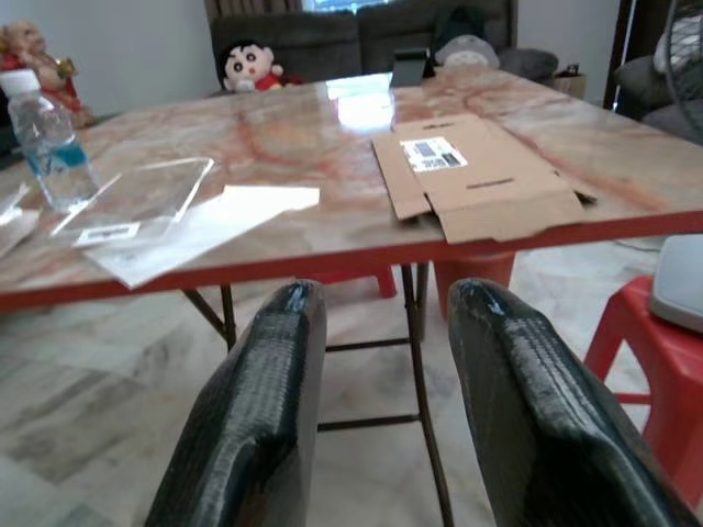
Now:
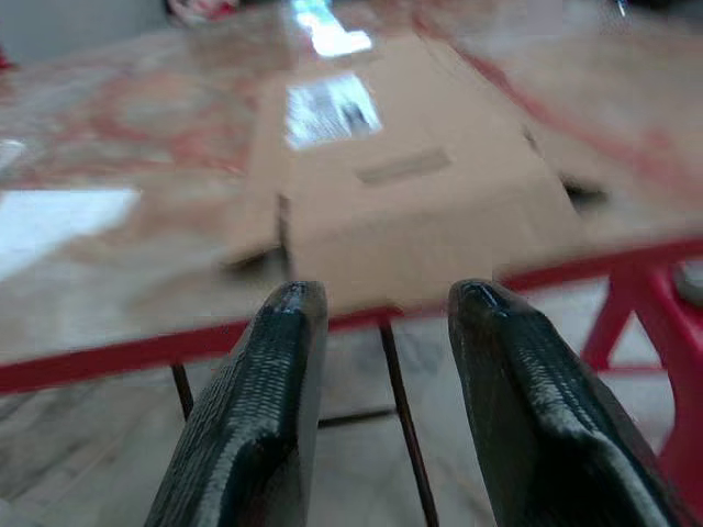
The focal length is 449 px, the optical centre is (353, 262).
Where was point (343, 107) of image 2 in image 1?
[440, 152]
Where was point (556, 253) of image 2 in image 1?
[573, 220]
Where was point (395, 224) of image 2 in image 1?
[492, 205]
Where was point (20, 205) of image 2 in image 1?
[234, 194]
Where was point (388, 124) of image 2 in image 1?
[473, 163]
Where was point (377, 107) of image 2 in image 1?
[463, 154]
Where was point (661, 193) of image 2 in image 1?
[625, 202]
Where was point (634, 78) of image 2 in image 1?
[615, 151]
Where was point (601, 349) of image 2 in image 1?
[594, 371]
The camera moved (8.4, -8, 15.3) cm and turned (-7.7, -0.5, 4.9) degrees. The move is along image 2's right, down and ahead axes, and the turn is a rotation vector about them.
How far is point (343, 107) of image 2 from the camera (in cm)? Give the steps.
Match in image 1: (440, 152)
Lens distortion: small
Without the rotation = (440, 152) rotated by (7.7, 0.5, -4.9) degrees = (435, 78)
Parallax in x = 435 - 343 = 92 px
Pixels from centre = 435 - 353 = 82 px
Depth = (focal length * move right - pixels from centre * move ahead) / parallax = (449 * 8.4 - 82 * 15.3) / 92 = (3771.6 - 1254.6) / 92 = 2517 / 92 = 27.4 cm
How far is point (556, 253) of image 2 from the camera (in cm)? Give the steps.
Match in image 1: (573, 220)
Lens distortion: small
Without the rotation = (573, 220) rotated by (7.7, 0.5, -4.9) degrees = (576, 138)
Parallax in y = 138 - 253 = -115 px
Pixels from centre = 138 - 262 = -124 px
Depth = (focal length * move down - pixels from centre * move ahead) / parallax = (449 * (-8) - (-124) * 15.3) / (-115) = (-3592 - (-1897.2)) / (-115) = -1694.8 / (-115) = 14.7 cm
